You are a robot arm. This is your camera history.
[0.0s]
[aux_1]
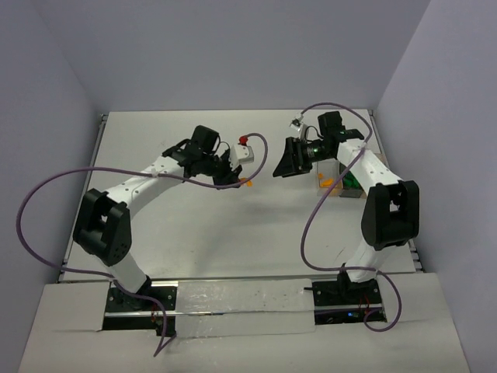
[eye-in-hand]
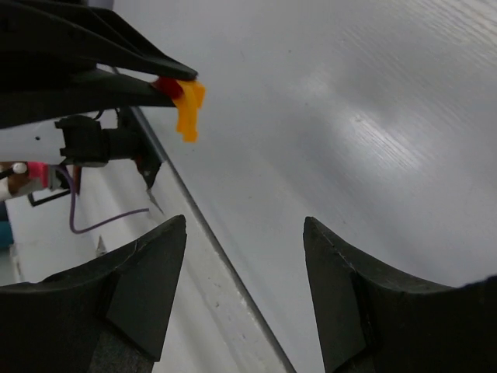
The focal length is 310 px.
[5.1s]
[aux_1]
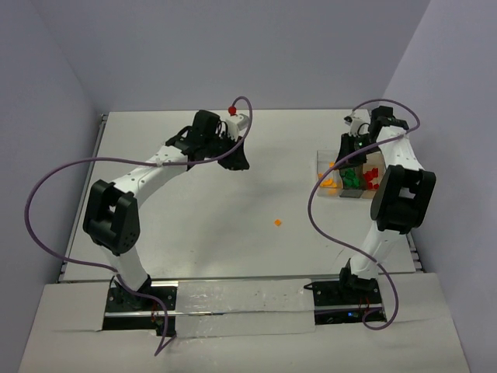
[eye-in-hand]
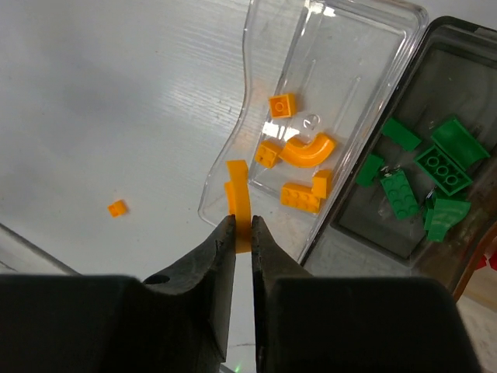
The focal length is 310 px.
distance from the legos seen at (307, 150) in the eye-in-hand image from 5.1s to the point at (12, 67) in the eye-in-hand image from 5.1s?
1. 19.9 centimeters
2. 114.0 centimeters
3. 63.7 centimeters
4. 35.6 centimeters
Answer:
4
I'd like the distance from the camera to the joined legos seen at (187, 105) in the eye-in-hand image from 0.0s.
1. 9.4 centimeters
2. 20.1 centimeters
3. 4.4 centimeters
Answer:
2
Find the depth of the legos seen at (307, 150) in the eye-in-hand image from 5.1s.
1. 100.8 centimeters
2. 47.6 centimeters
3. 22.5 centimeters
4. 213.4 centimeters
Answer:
3
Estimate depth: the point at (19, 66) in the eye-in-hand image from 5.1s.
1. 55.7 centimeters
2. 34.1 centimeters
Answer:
2
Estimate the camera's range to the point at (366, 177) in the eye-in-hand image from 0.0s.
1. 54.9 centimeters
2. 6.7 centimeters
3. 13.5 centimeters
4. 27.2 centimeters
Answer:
4
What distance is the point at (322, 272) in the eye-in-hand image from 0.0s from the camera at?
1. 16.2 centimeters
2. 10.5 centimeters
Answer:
2
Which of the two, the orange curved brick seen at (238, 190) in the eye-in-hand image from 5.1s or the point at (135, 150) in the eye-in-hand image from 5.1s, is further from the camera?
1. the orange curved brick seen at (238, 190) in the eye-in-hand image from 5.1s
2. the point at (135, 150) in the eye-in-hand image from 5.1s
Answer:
2
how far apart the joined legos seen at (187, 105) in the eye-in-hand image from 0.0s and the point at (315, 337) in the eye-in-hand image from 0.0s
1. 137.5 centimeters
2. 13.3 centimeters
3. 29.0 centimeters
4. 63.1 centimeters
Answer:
3
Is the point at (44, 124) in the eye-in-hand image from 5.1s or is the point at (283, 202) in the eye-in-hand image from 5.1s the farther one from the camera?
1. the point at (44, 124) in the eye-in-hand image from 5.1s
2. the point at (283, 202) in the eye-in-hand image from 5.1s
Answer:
1
